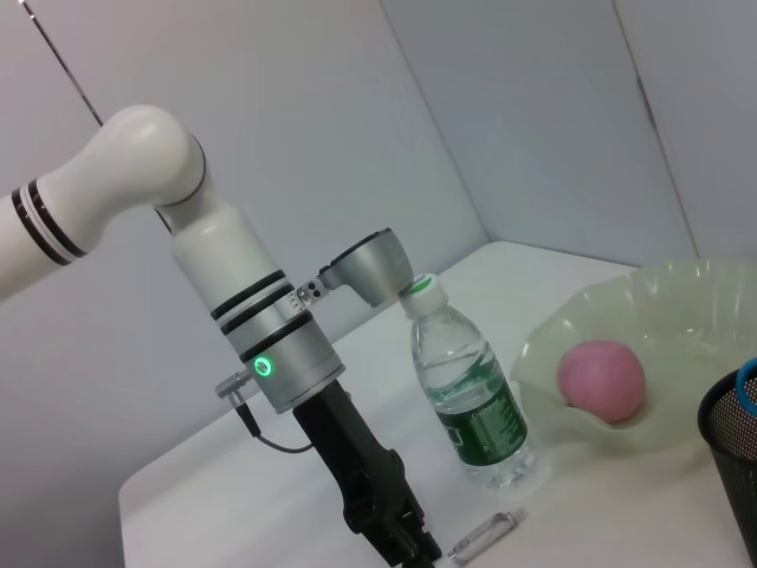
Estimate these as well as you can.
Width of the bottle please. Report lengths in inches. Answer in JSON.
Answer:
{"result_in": 2.3}
